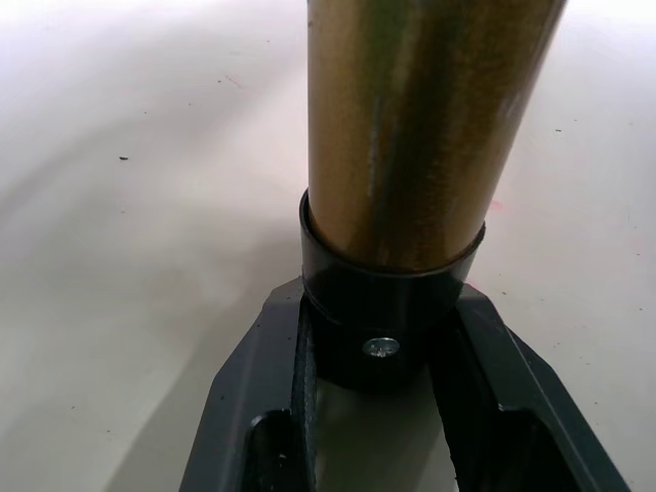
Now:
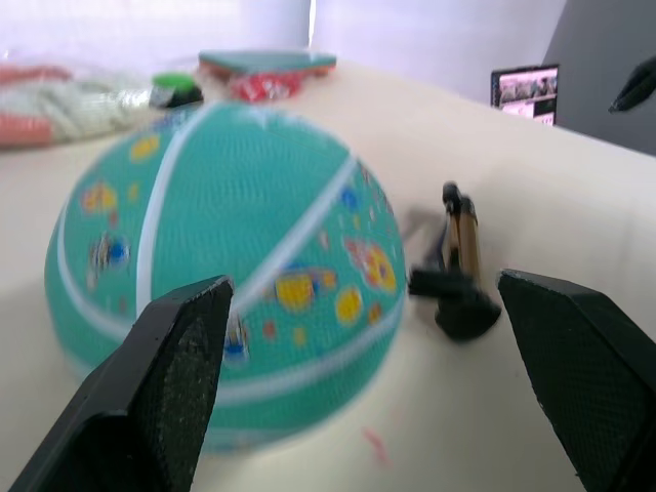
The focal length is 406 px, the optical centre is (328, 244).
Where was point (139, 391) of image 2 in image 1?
on the gripper
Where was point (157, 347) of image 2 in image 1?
on the gripper
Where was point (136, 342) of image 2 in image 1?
on the gripper
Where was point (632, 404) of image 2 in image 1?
on the gripper
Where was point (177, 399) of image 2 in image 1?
on the gripper
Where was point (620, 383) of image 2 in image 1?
on the gripper
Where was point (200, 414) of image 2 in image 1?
on the gripper
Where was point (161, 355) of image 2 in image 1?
on the gripper
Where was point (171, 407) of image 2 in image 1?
on the gripper
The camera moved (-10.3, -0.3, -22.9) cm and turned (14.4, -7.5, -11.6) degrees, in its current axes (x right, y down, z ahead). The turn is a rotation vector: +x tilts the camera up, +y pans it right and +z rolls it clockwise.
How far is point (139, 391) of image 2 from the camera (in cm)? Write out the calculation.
Match in image 1: it moves with the camera, so can't triangulate
Depth by eye ~ 5.6 cm
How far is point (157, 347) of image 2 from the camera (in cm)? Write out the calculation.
Match in image 1: it moves with the camera, so can't triangulate
Depth by eye ~ 6.3 cm
